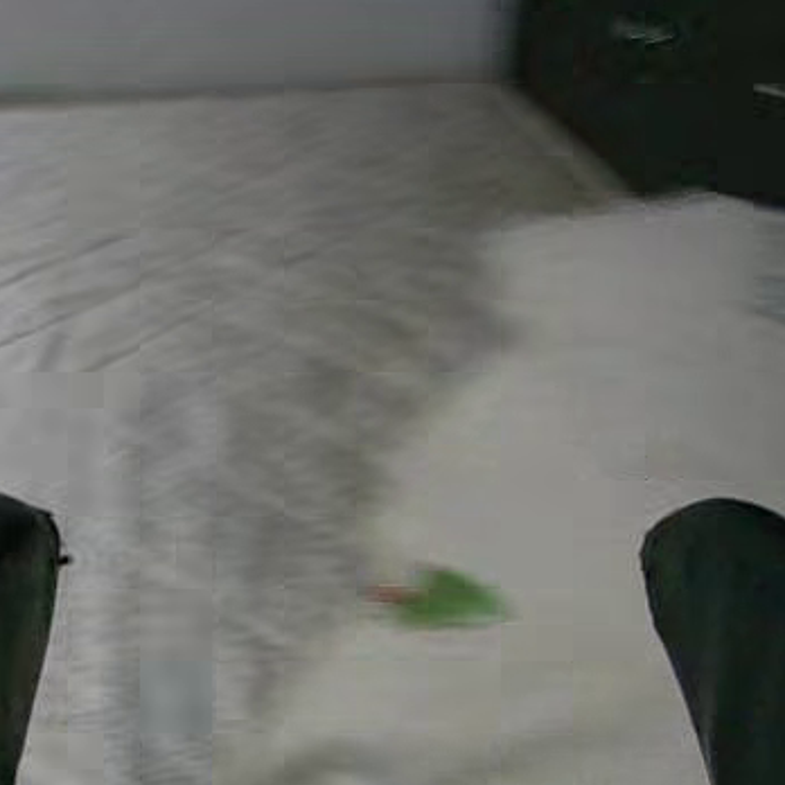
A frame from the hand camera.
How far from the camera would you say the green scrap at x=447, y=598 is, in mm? 402 millimeters
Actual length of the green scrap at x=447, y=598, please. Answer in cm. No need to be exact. 5 centimeters
